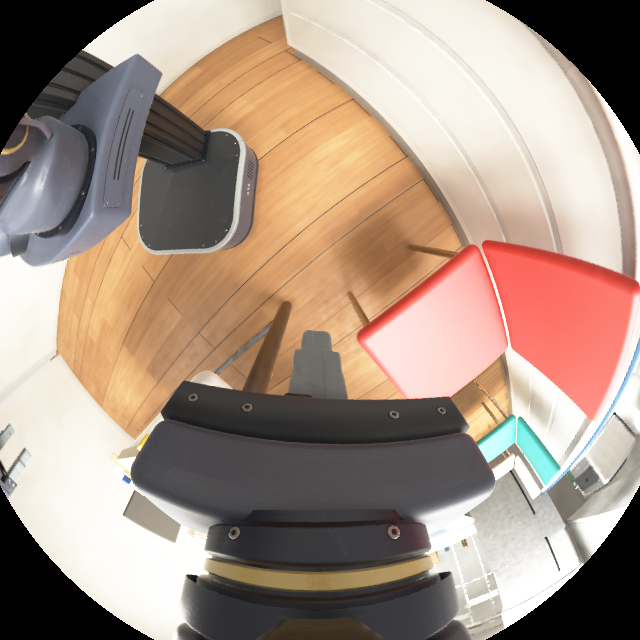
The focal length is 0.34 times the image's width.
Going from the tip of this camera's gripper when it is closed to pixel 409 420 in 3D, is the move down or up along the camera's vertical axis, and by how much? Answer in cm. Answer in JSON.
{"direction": "down", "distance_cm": 1.8}

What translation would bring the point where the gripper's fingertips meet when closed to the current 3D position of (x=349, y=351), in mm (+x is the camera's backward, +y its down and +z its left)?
(-945, 146, -156)

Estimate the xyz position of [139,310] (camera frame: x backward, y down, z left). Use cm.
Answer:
(-99.5, -5.7, 109.2)

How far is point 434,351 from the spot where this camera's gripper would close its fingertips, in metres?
0.527

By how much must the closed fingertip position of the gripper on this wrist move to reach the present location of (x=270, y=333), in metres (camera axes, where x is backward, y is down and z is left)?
(-0.498, 0.025, 0.151)

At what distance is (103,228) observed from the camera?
6.88 inches

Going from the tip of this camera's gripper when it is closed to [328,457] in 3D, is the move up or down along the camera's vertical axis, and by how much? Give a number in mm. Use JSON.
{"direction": "down", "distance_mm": 20}

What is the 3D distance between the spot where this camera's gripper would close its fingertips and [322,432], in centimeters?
10.5

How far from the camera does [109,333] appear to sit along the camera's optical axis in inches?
41.33

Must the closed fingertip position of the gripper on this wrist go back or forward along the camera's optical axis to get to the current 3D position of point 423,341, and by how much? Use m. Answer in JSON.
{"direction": "forward", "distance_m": 0.387}

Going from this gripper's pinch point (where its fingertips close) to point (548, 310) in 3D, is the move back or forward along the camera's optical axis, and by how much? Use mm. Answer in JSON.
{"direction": "forward", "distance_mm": 130}

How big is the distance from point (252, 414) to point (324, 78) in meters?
1.288

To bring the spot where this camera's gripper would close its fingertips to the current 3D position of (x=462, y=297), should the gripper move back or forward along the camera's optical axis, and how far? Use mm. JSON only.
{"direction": "forward", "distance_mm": 340}

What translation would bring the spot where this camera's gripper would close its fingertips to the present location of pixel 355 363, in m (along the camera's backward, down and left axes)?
(-0.975, 0.216, -0.193)

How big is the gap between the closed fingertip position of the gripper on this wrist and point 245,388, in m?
0.325

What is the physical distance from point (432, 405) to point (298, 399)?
0.170 feet

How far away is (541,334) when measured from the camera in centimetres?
35.4

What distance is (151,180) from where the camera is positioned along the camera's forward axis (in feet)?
1.754

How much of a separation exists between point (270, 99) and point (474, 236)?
1123 millimetres

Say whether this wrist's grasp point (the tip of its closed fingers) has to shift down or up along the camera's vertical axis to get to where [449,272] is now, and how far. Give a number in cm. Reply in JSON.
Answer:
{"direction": "up", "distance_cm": 13.9}
